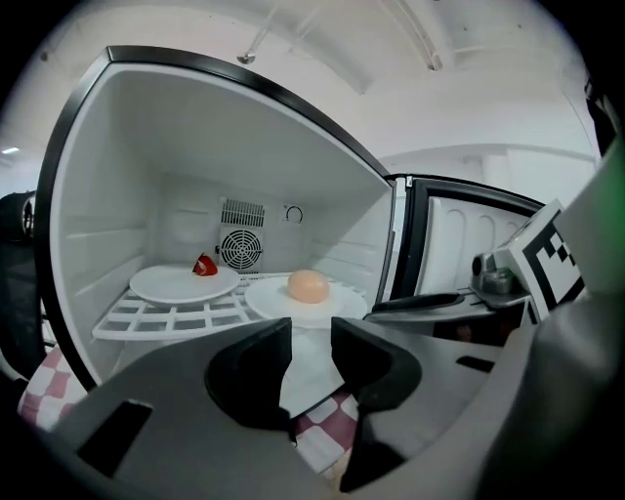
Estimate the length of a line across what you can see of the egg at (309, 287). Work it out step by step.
Real size ≈ 5.1 cm
Opposite edges: (287, 287), (328, 287)
Apparent size = 328 - 287 = 41 px
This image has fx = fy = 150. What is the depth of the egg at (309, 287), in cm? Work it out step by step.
Depth = focal length × real size / apparent size = 150 × 5.1 / 41 = 18.7 cm
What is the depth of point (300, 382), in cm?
24.0
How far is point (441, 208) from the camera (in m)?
0.186
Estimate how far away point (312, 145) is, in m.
0.140
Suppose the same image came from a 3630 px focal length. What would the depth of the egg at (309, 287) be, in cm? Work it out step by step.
Depth = focal length × real size / apparent size = 3630 × 5.1 / 41 = 451.5 cm
